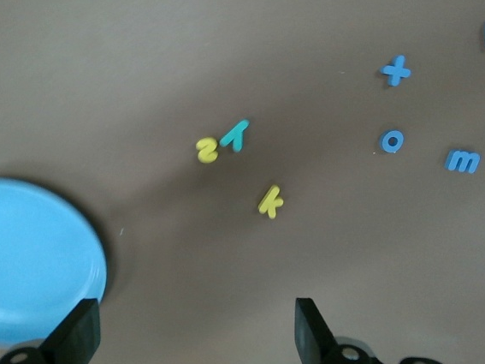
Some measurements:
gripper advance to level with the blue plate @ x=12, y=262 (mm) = 190
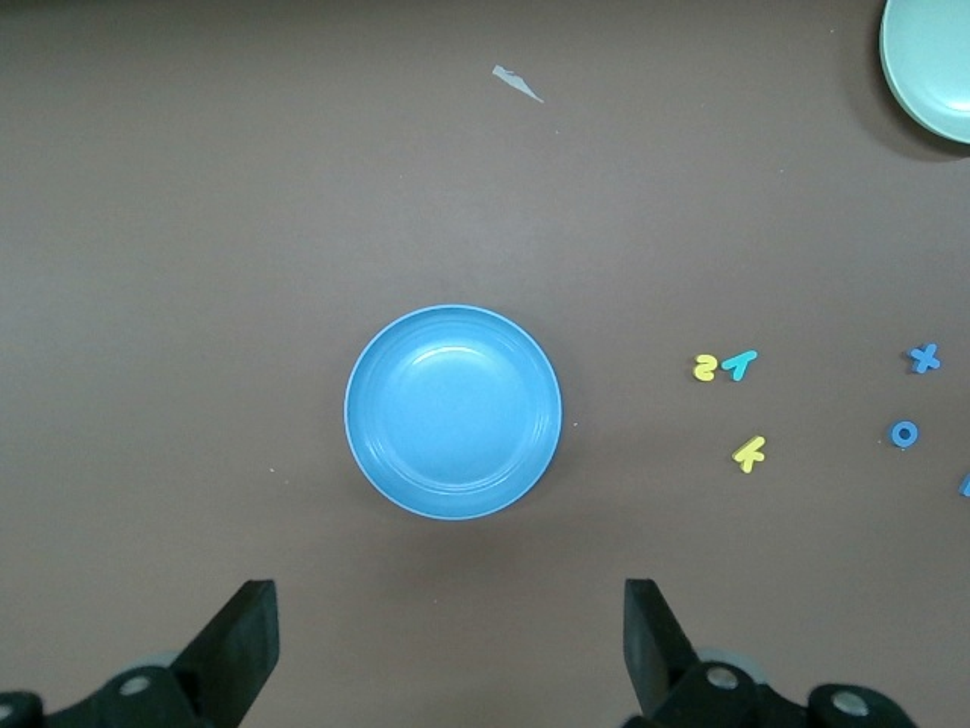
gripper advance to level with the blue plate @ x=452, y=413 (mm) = 388
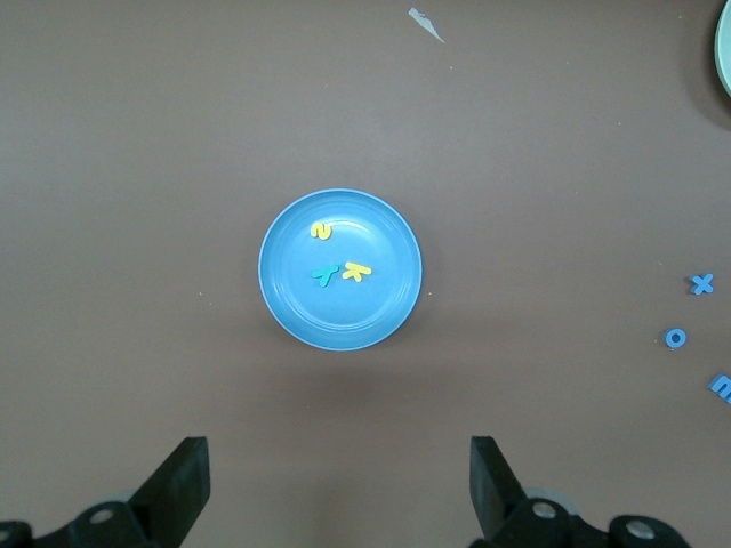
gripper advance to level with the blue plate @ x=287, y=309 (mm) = 389
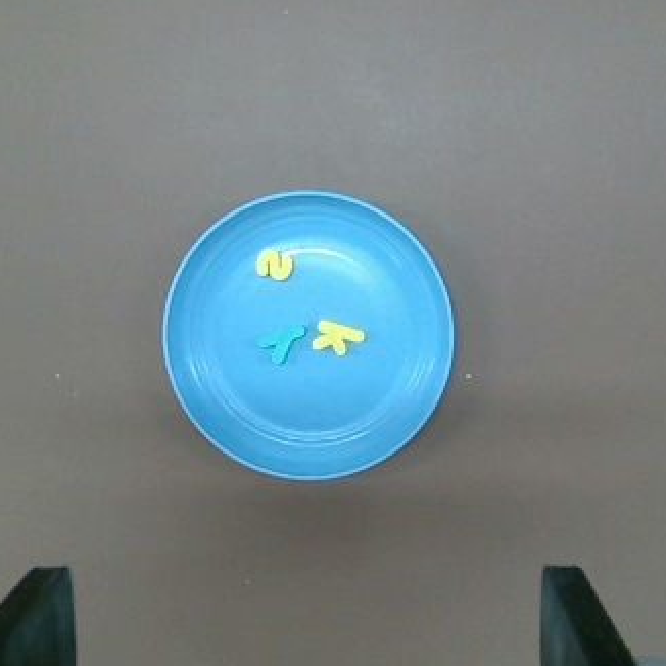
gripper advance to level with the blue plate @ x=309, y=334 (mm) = 391
